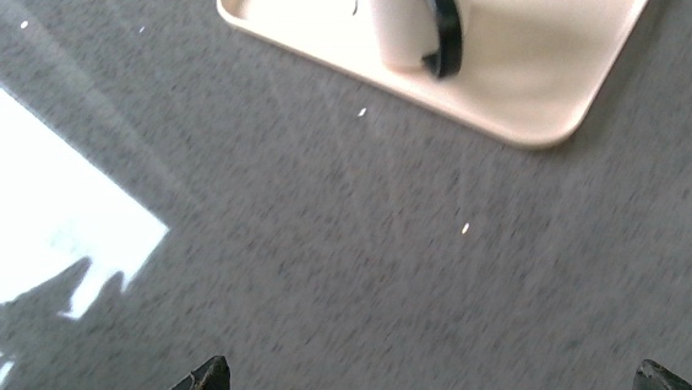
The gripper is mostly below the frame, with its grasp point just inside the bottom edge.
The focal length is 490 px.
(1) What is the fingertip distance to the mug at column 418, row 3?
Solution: approx 25.1 cm
